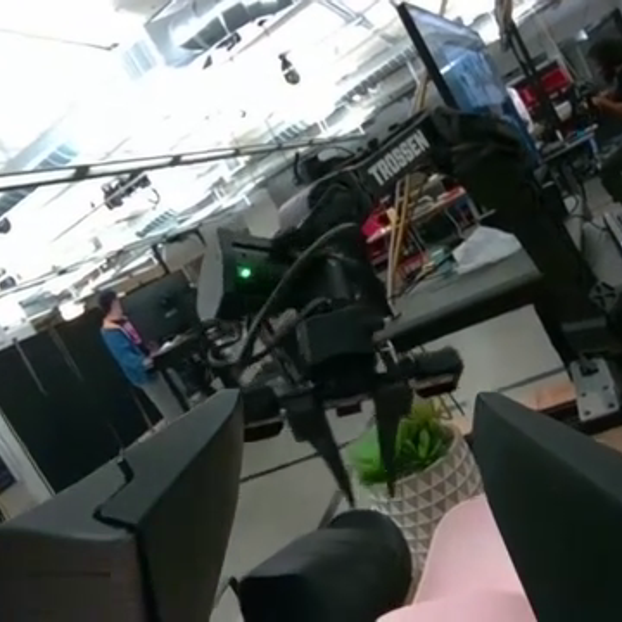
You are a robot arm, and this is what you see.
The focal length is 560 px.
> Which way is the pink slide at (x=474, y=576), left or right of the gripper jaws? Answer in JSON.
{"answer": "right"}
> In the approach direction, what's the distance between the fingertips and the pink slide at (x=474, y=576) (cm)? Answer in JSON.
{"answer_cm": 16.5}
